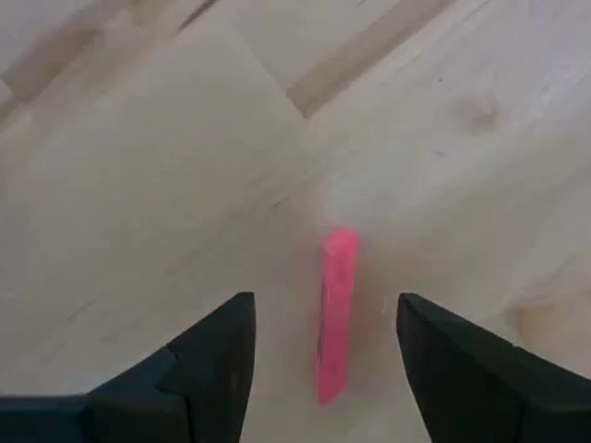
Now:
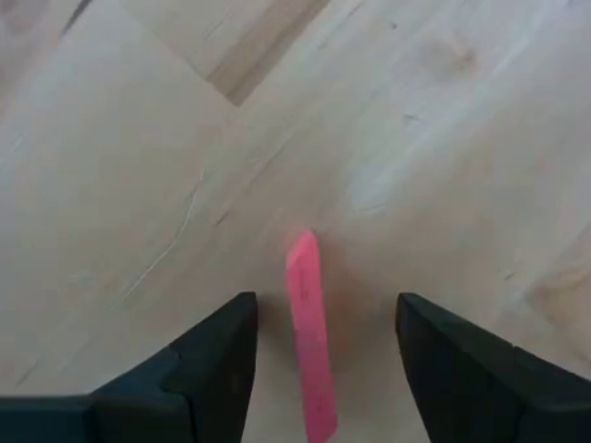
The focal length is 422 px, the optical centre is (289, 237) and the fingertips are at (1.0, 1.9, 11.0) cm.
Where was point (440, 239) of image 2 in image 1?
[445, 254]
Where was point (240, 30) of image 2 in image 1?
[321, 58]
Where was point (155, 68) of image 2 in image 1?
[246, 75]
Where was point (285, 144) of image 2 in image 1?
[336, 157]
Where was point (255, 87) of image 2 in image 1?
[323, 105]
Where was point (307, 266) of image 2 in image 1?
[346, 253]
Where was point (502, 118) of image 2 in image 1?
[510, 167]
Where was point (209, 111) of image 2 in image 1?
[283, 118]
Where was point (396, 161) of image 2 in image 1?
[424, 186]
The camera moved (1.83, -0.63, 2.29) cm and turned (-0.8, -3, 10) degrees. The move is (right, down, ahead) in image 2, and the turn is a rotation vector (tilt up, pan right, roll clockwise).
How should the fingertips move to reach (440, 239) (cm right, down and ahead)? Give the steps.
Same point in image 1: (445, 254)
Lens distortion: small
Corrected for the turn = (445, 254) rotated by (0.8, 3, -10) degrees = (471, 219)
Parallax in x = 471 − 440 = 31 px
Pixels from centre = 471 − 289 = 182 px
Depth = (focal length × move right − pixels from centre × move ahead) ÷ parallax = (422 × 1.83 − 182 × 2.29) ÷ 31 = (772.26 − 416.78) ÷ 31 = 355.48 ÷ 31 = 11.5 cm
Right of the camera = (x − centre x) × depth ÷ focal length = (440 − 289) × 11.5 ÷ 422 = 4.1 cm
Down from the camera = (y − centre y) × depth ÷ focal length = (239 − 237) × 11.5 ÷ 422 = 0.1 cm
From the fingertips = (right, down, depth) − fingertips = (4.1, 0.1, 11.5) − (1.0, 1.9, 11.0) = (3.1, -1.8, 0.5) cm
Between the fingers? maybe
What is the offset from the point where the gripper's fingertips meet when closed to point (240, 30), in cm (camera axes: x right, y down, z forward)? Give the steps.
Same point in image 1: (321, 58)
Lens distortion: small
Corrected for the turn = (321, 58) rotated by (0.8, 3, -10) degrees = (311, 46)
Parallax in x = 311 − 240 = 71 px
Pixels from centre = 311 − 289 = 22 px
Depth = (focal length × move right − pixels from centre × move ahead) ÷ parallax = (422 × 1.83 − 22 × 2.29) ÷ 71 = (772.26 − 50.38) ÷ 71 = 721.88 ÷ 71 = 10.2 cm
Right of the camera = (x − centre x) × depth ÷ focal length = (240 − 289) × 10.2 ÷ 422 = -1.2 cm
Down from the camera = (y − centre y) × depth ÷ focal length = (30 − 237) × 10.2 ÷ 422 = -5.0 cm
From the fingertips = (right, down, depth) − fingertips = (-1.2, -5.0, 10.2) − (1.0, 1.9, 11.0) = (-2.2, -6.9, -0.8) cm
Between the fingers? no
